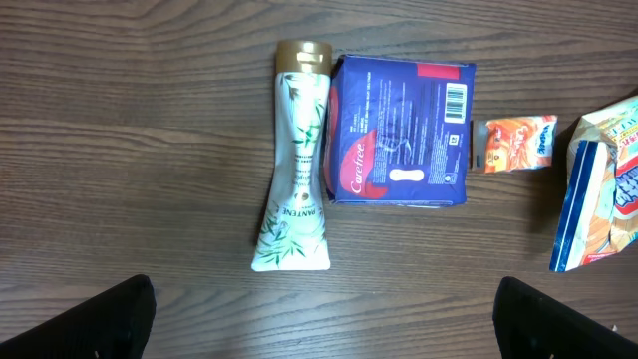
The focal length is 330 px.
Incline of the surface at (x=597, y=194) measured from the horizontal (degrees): 15
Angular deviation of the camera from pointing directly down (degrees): 10
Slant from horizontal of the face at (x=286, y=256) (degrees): 22
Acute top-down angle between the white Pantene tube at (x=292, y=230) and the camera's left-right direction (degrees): 85
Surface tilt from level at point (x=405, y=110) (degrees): 1
